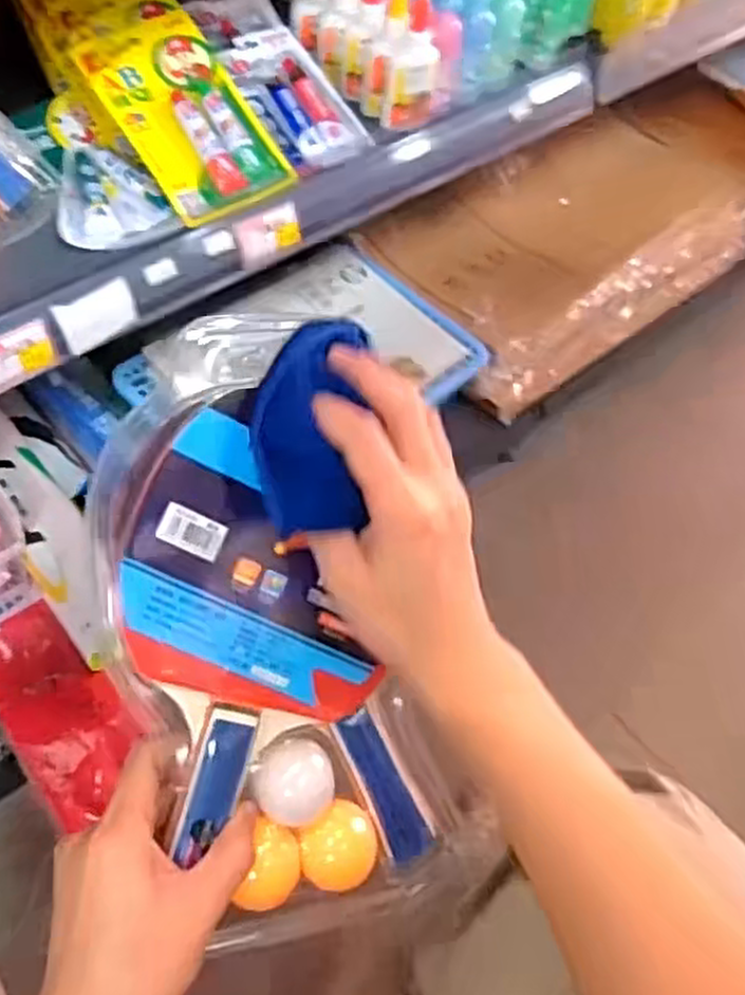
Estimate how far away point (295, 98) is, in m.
0.625
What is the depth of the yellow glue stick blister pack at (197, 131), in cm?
60.1
